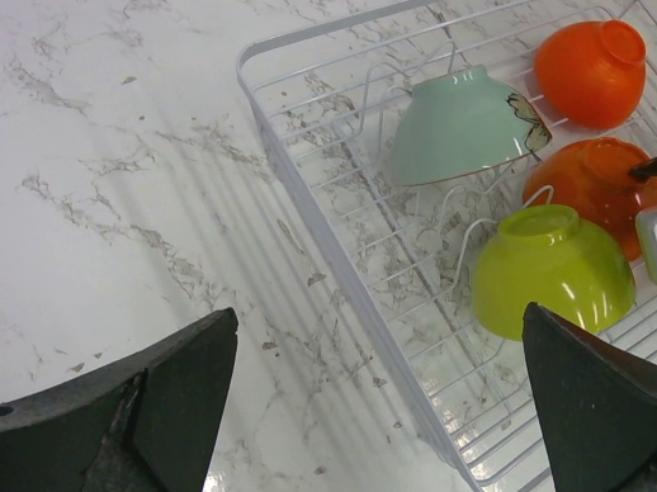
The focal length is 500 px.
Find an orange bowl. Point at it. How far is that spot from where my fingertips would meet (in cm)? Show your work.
Where the fingertips would meet: pixel (378, 318), depth ≈ 14.9 cm
Orange bowl: pixel (589, 65), depth ≈ 44.2 cm
Forward = object depth − fingertip depth = 44.2 − 14.9 = 29.3 cm
Right of the fingertips ≈ 18.5 cm
Down from the fingertips ≈ -19.0 cm
Distance = √(forward² + right² + down²) = √(29.3² + 18.5² + (-19.0)²) = 39.5 cm
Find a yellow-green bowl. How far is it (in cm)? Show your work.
Location: (552, 260)
Opposite edges: (472, 279), (626, 262)
Size in the image = √((626 − 472)² + (279 − 262)²) = 155 px
Real size ≈ 10.0 cm
Distance from the camera = focal length × real size ÷ size in the image = 500 × 10.0 ÷ 155 = 32.3 cm
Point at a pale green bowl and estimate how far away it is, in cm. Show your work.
Location: (468, 122)
Opposite edges: (393, 144), (528, 102)
Size in the image = √((528 − 393)² + (144 − 102)²) = 141 px
Real size ≈ 9.4 cm
Distance from the camera = focal length × real size ÷ size in the image = 500 × 9.4 ÷ 141 = 33.3 cm
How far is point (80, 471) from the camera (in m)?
0.073
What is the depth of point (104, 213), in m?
0.368
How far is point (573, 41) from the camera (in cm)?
44.4
